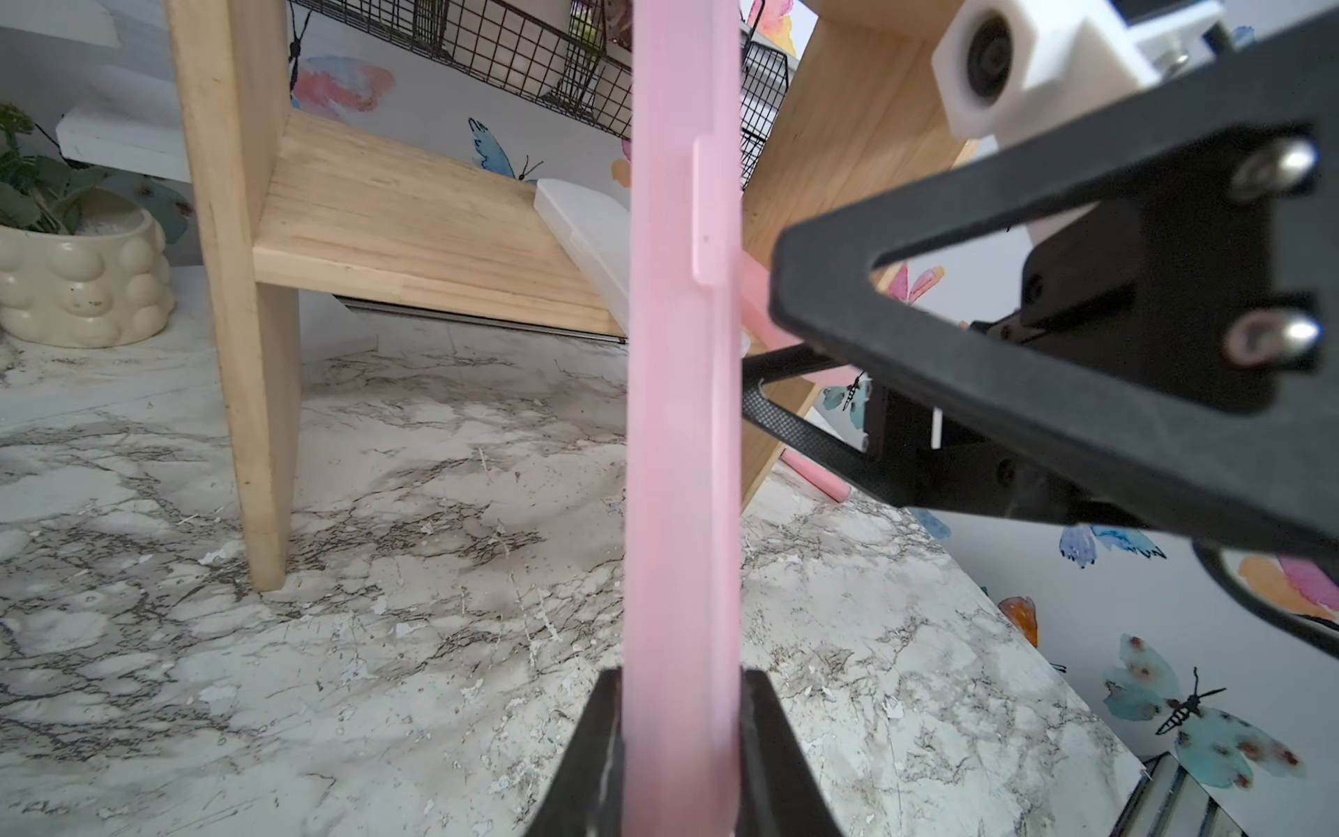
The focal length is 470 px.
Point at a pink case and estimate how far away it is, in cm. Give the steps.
Pixel: (681, 559)
Opposite edges: (627, 417), (740, 419)
Size in pixels = sqrt((740 - 627)^2 + (419 - 417)^2) = 113 px
Physical size: about 1.9 cm
Distance = focal length * physical size / size in pixels = 470 * 1.9 / 113 = 7.9 cm
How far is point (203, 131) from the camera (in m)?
0.157
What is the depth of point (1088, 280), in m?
0.096
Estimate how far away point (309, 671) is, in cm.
27.0
